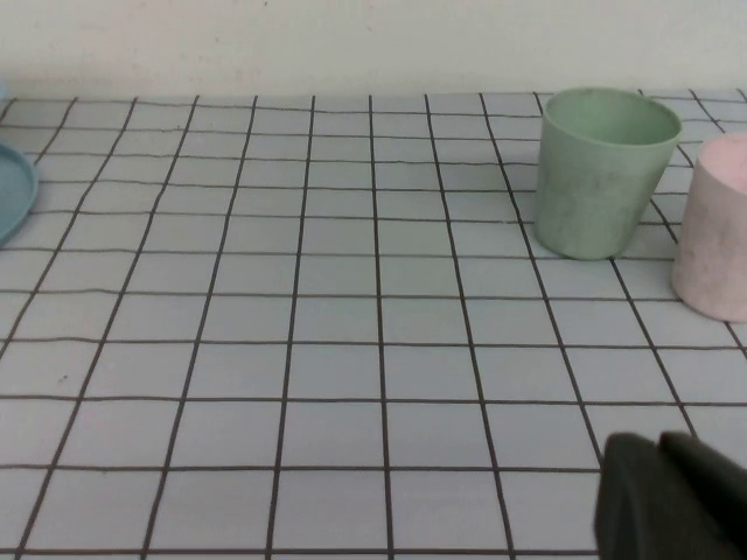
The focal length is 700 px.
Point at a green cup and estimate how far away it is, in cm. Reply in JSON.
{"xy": [606, 172], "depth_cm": 35.9}
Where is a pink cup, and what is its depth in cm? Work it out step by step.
Position in the image: (718, 228)
Endpoints: (709, 140), (709, 316)
Size in pixels = 316 - 140 = 176 px
Real size ≈ 9.0 cm
Depth = focal length × real size / size in pixels = 700 × 9.0 / 176 = 35.8 cm
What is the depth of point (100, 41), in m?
0.494
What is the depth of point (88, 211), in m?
0.412
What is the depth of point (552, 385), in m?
0.327
